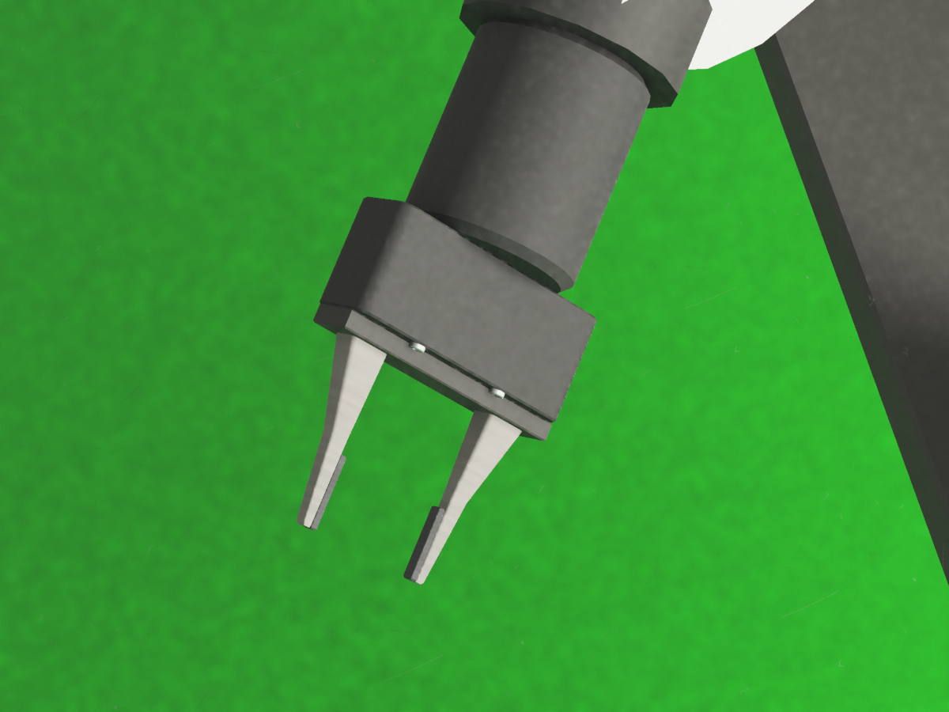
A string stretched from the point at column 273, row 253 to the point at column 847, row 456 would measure 0.5 m.
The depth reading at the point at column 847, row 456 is 2.4 m.
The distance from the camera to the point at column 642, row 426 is 2.4 m.
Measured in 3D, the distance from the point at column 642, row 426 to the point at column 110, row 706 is 0.5 m.
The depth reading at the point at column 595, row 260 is 2.5 m.
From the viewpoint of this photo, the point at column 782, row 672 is 2.3 m away.
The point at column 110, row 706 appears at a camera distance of 2.3 m.
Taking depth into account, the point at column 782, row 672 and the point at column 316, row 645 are 0.3 m apart.
